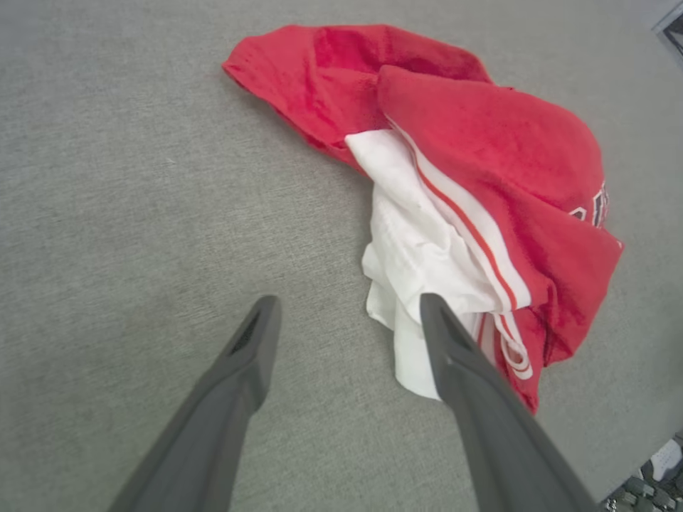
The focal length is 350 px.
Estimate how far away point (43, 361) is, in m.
0.15
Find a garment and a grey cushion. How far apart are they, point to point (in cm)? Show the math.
Garment: pixel (478, 157), depth ≈ 17.7 cm
Grey cushion: pixel (120, 203), depth ≈ 18.1 cm
Difference across the image ≈ 18.9 cm
Depth difference = 18.1 − 17.7 = 0.4 cm
Total distance = √(difference across the image² + depth difference²) = √(18.9² + 0.4²) = 18.9 cm
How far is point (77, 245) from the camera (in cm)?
17.0
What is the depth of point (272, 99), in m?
0.20
